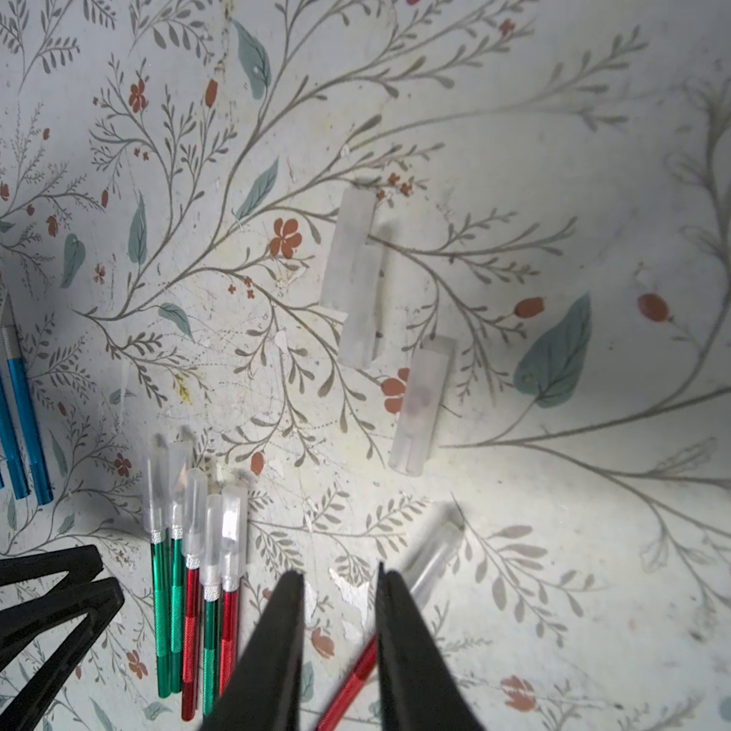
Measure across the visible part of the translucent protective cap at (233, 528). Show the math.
Real size ≈ 5.1 cm
Edge pixels: (231, 590), (236, 484)
Size in pixels = √((236 − 231)² + (590 − 484)²) = 106 px
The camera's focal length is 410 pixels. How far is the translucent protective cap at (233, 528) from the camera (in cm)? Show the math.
Distance = focal length × real size / size in pixels = 410 × 5.1 / 106 = 19.7 cm
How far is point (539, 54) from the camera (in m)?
0.117
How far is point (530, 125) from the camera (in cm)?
12.1
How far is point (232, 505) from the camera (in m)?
0.186
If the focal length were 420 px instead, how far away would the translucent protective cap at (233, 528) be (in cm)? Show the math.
Distance = focal length × real size / size in pixels = 420 × 5.1 / 106 = 20.2 cm
